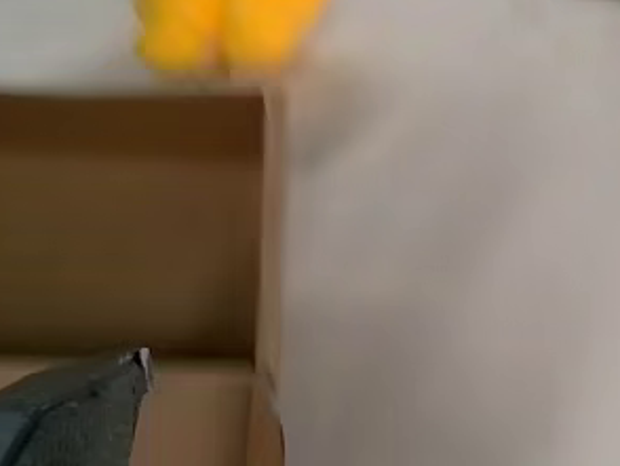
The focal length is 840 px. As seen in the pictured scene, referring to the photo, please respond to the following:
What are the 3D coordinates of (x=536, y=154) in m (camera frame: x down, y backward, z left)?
(-0.037, -0.385, -0.106)

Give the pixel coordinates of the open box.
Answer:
(17, 256)

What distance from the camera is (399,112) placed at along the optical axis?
0.405 m

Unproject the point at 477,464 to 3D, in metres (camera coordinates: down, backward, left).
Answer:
(0.074, -0.257, -0.053)

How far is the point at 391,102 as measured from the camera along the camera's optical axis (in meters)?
0.411

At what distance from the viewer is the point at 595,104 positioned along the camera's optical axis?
1.361 feet

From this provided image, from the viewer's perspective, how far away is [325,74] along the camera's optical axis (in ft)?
1.398

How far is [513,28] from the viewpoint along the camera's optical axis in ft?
1.533

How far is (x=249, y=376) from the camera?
0.215 m

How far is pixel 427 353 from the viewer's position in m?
0.291

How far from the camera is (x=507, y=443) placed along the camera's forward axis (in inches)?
10.35
